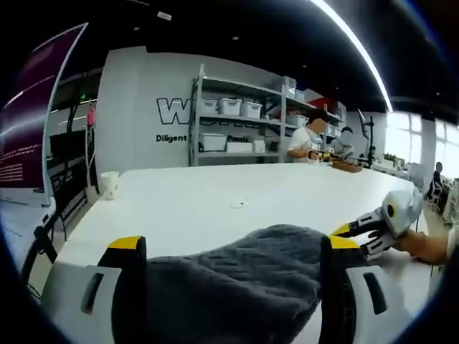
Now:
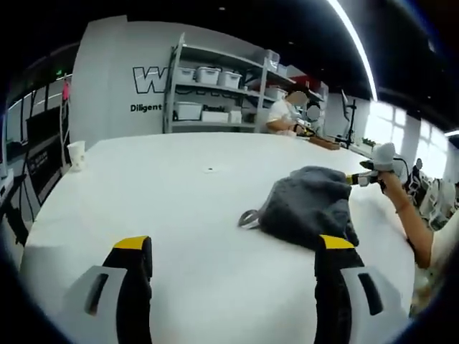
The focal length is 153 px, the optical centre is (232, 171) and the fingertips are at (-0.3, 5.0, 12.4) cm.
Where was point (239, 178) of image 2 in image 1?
[266, 212]
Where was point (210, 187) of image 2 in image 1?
[240, 221]
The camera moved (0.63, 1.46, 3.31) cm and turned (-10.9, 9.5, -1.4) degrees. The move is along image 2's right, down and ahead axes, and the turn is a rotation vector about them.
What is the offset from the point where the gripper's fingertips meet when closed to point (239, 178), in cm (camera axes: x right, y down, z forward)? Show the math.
Same point in image 1: (266, 212)
Lens distortion: small
With the camera's turn undone = (266, 212) rotated by (10.9, -9.5, 1.4) degrees = (239, 182)
Parallax in y = 182 − 178 = 4 px, too small to triangulate
Depth ≈ 38.9 cm
Right of the camera ≈ 1.6 cm
Down from the camera ≈ 1.8 cm
From the fingertips = (right, down, depth) − fingertips = (1.6, 1.8, 38.9) − (-0.3, 5.0, 12.4) = (1.9, -3.2, 26.5) cm
Would closing now pinch that exact spot? no
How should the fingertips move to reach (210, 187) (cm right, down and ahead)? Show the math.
Same point in image 1: (240, 221)
Lens distortion: small
With the camera's turn undone = (240, 221) rotated by (10.9, -9.5, 1.4) degrees = (214, 190)
Parallax in x = 214 − 210 = 4 px, too small to triangulate
Depth ≈ 33.0 cm
Right of the camera ≈ -4.9 cm
Down from the camera ≈ 3.4 cm
From the fingertips = (right, down, depth) − fingertips = (-4.9, 3.4, 33.0) − (-0.3, 5.0, 12.4) = (-4.6, -1.6, 20.6) cm
Would closing now pinch that exact spot? no
